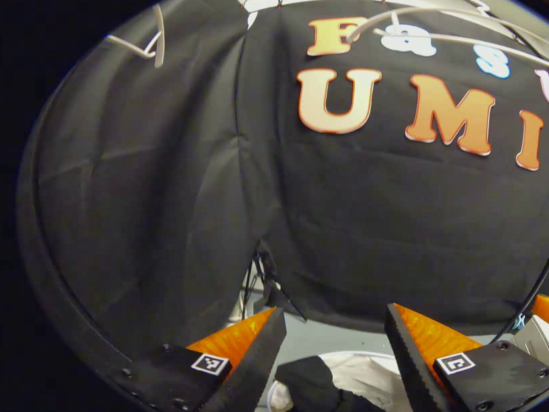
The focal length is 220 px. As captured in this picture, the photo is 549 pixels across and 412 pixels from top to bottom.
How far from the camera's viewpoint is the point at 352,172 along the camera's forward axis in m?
0.717

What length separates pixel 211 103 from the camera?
73.3cm

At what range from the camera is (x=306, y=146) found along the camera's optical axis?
2.601 ft

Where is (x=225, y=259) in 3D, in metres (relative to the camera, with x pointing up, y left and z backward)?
(-0.257, 0.224, -0.900)

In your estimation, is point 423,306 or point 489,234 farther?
point 423,306

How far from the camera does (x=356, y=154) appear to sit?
0.689m

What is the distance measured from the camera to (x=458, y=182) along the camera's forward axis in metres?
0.552

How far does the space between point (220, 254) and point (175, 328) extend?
41.7 cm

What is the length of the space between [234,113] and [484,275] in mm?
1388

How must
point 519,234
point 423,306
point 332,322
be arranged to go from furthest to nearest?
point 332,322 > point 423,306 > point 519,234

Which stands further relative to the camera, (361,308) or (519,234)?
(361,308)

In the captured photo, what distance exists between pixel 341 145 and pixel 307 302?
3.012 ft

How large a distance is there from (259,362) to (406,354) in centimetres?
7.6

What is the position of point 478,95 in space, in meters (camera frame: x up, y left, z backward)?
(0.467, -0.645, -0.387)

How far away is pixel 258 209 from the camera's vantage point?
97.8 centimetres

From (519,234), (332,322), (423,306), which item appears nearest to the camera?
(519,234)

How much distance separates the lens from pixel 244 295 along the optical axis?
1044 millimetres

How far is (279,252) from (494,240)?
1007 millimetres

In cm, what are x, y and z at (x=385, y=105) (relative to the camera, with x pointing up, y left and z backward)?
(39.8, -34.4, -58.1)

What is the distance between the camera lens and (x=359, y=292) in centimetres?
90.7

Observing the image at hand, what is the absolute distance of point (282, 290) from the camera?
3.423ft

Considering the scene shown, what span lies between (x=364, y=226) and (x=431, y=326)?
741mm

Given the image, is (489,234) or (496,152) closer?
(496,152)
